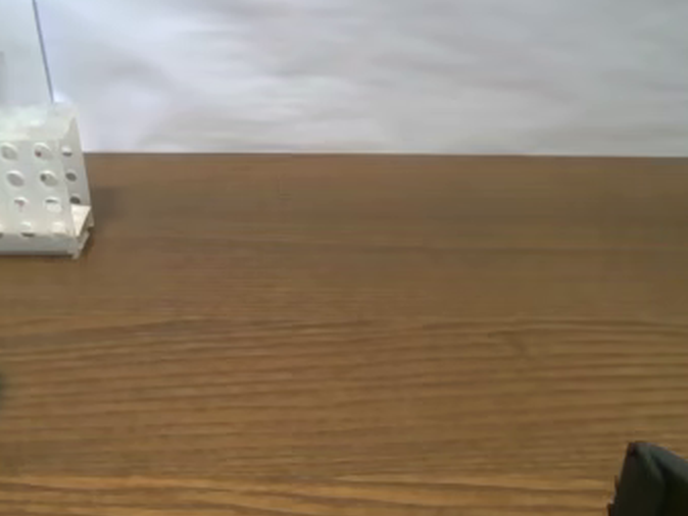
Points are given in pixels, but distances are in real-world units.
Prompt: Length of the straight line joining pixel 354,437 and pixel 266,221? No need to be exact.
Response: 9 inches

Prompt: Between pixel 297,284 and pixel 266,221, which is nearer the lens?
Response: pixel 297,284

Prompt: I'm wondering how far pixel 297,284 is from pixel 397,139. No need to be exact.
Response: 10 inches

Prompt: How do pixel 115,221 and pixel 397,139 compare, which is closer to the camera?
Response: pixel 115,221

